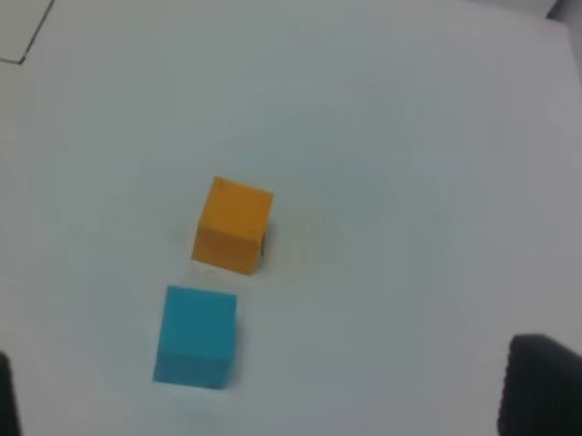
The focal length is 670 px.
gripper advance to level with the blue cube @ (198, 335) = 20.5 cm
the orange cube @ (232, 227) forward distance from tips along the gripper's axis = 26.9 cm
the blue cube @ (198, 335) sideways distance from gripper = Left 1.4 cm
